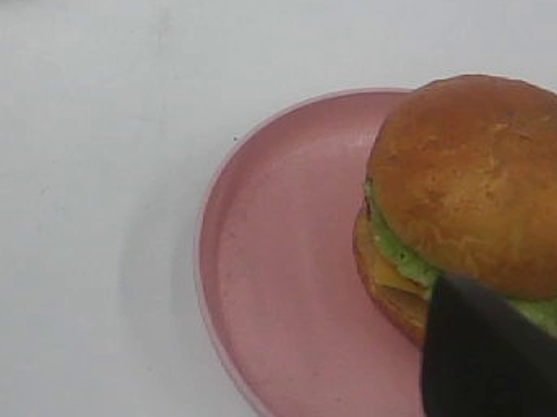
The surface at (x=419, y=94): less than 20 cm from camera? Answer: No
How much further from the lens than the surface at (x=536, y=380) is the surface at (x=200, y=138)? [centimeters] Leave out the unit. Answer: 34.8
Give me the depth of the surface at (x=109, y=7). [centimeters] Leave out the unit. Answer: 50.3
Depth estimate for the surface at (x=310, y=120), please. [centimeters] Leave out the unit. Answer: 43.4
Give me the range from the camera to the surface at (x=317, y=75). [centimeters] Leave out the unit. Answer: 48.0
